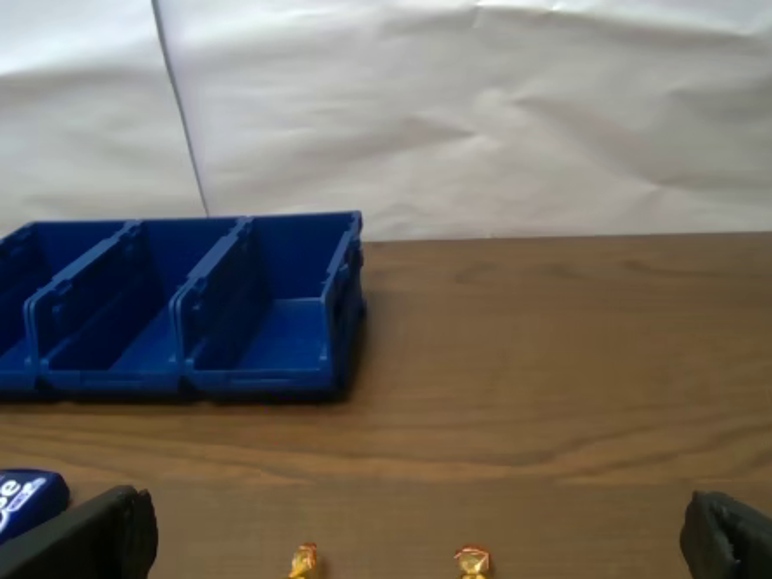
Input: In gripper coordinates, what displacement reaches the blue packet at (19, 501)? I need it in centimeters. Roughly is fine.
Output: It's 21 centimeters to the left, 15 centimeters down and 13 centimeters forward.
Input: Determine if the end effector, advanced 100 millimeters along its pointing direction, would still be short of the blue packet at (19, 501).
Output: Yes.
